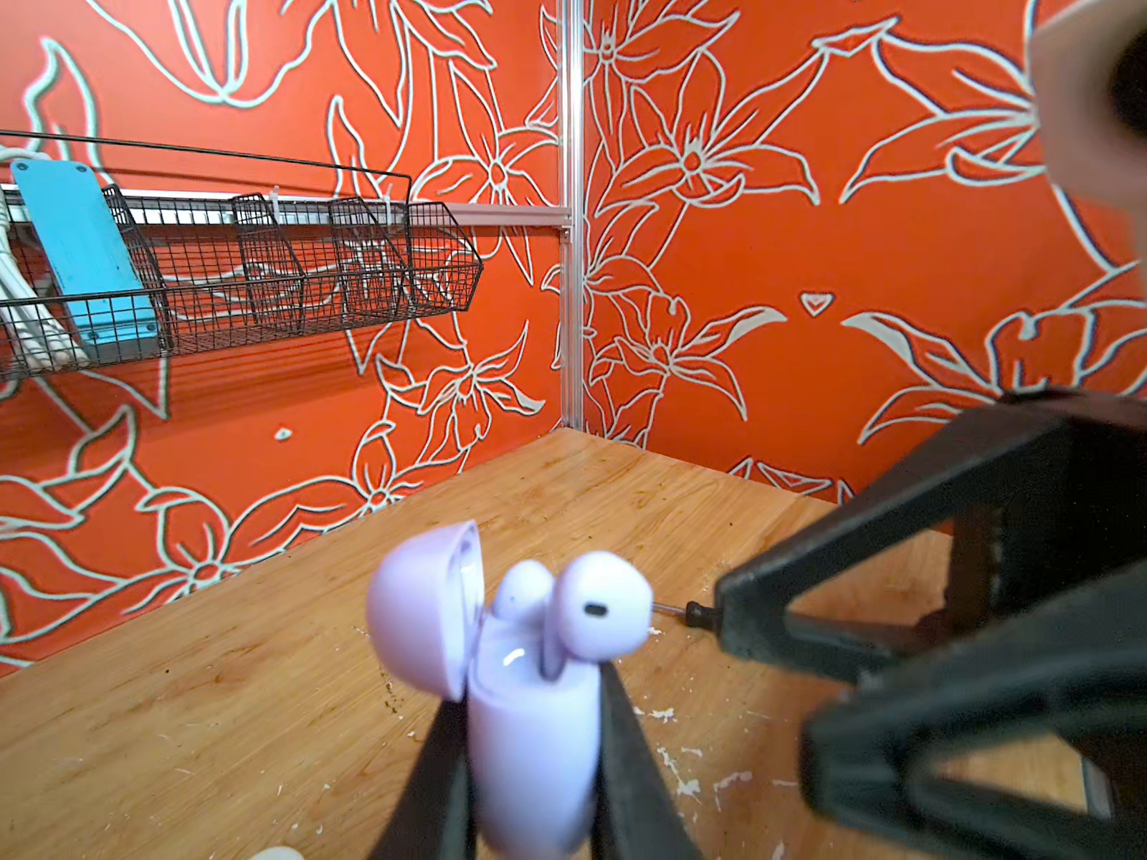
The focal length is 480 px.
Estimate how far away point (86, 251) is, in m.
0.382
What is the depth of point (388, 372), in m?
0.728
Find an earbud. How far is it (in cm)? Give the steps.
Pixel: (600, 598)
Endpoints: (546, 613), (650, 620)
Size in the image = √((650 - 546)² + (620 - 613)²) = 104 px
Actual size ≈ 1.6 cm
Depth = focal length × actual size / size in the image = 480 × 1.6 / 104 = 7.4 cm
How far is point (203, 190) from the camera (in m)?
0.516
